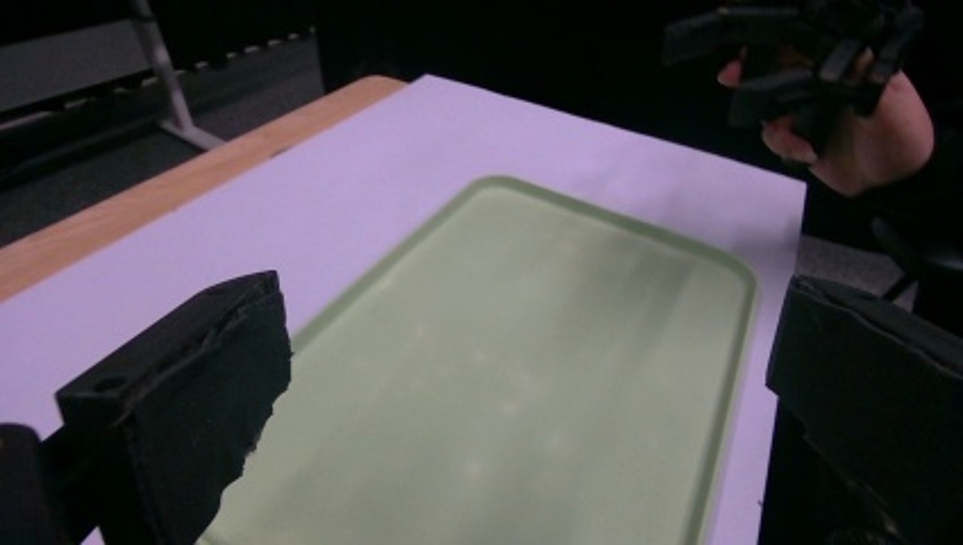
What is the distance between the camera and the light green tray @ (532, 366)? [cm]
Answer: 33.3
